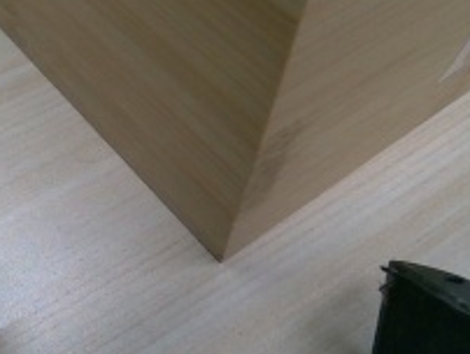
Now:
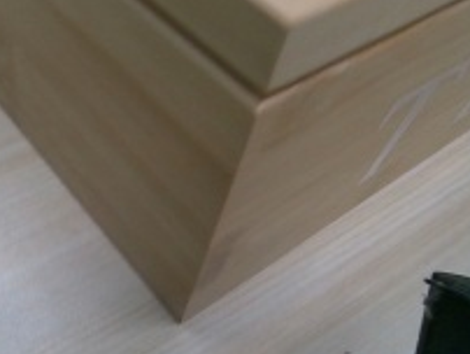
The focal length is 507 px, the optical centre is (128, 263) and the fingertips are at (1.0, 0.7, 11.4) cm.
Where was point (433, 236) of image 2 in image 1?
out of view
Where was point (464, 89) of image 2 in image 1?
out of view
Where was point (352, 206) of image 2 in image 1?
[427, 116]
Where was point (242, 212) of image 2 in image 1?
[301, 98]
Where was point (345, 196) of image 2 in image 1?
[422, 100]
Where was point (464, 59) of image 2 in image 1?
out of view
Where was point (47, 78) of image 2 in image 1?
out of view
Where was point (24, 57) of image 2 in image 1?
out of view
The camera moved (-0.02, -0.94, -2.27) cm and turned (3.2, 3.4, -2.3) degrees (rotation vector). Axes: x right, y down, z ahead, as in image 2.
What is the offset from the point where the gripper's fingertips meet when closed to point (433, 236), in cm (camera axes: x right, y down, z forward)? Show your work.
Same point in image 1: out of view, so can't triangulate
Depth by eye ≈ 15.6 cm
Right of the camera = (x − centre x) × depth / focal length = (433 − 128) × 15.6 / 507 = 9.4 cm
Down from the camera = (y − centre y) × depth / focal length = (236 − 263) × 15.6 / 507 = -0.8 cm
Offset = (right, down, depth) − fingertips = (9.4, -0.8, 15.6) − (1.0, 0.7, 11.4) = (8.4, -1.5, 4.2) cm
Between the fingers? no
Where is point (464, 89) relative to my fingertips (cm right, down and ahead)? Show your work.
Same point in image 1: out of view, so can't triangulate
Depth by eye ≈ 13.7 cm
Right of the camera ≈ 9.2 cm
Down from the camera ≈ -4.8 cm
Offset = (right, down, depth) − fingertips = (9.2, -4.8, 13.7) − (1.0, 0.7, 11.4) = (8.2, -5.5, 2.3) cm
Between the fingers? no
